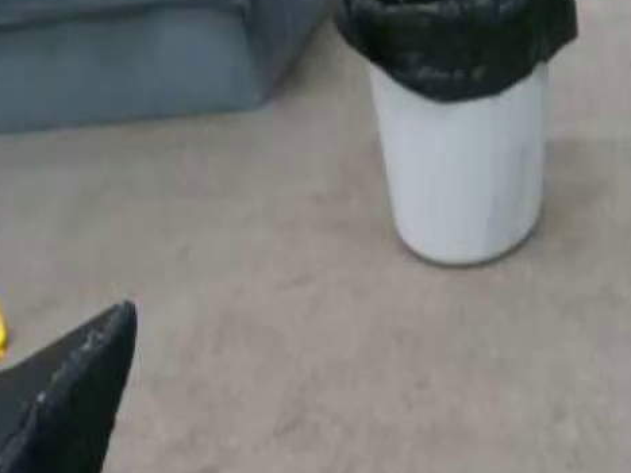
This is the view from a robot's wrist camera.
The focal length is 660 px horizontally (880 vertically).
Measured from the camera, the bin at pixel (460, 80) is 721 millimetres away.
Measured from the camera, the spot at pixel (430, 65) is 722 millimetres away.
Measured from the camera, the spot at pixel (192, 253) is 992 millimetres away.
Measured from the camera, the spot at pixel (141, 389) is 800 millimetres away.
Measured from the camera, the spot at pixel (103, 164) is 1278 millimetres away.
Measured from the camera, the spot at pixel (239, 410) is 744 millimetres away.
